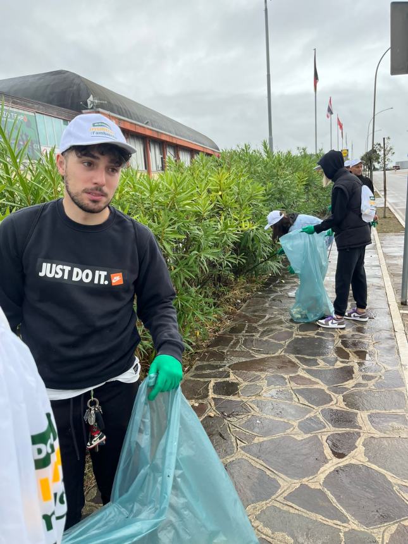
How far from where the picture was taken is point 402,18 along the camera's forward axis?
4551mm

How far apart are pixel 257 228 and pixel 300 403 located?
10.9 feet

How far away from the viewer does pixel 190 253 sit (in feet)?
12.9

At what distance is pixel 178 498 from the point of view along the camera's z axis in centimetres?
139

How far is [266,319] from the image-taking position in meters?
5.55

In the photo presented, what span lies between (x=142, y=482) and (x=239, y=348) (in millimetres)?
3262

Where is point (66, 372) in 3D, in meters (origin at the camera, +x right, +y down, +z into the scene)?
(-0.51, 0.37, 1.45)

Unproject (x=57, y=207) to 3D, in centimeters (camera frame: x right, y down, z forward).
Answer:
(-56, -25, 150)

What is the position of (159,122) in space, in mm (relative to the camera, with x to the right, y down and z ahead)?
(-2341, -7799, 20297)

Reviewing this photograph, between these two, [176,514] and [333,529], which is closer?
[176,514]

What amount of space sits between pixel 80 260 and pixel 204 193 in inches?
123

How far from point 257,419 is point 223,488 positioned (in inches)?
71.3

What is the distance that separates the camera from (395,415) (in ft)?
10.2

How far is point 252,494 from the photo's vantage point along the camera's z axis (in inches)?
94.4

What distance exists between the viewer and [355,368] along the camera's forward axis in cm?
393

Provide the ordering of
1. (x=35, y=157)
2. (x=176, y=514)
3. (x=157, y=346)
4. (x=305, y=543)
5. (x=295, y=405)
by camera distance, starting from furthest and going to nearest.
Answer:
(x=295, y=405) > (x=35, y=157) > (x=305, y=543) > (x=157, y=346) > (x=176, y=514)

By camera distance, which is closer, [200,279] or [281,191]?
[200,279]

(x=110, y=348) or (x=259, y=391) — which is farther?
(x=259, y=391)

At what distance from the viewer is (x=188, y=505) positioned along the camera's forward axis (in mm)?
1393

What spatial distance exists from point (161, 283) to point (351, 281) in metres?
3.92

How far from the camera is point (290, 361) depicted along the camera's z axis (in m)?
4.20

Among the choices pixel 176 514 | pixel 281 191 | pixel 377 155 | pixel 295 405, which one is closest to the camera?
pixel 176 514

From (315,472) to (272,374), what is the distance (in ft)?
4.62
